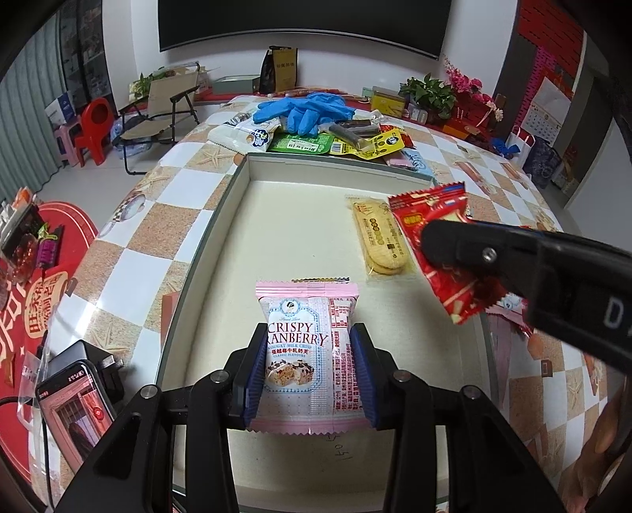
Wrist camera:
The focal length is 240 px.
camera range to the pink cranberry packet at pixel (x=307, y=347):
0.10 m
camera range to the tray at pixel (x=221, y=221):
0.19 m
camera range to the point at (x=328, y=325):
0.11 m
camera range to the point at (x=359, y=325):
0.11 m
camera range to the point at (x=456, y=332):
0.17 m
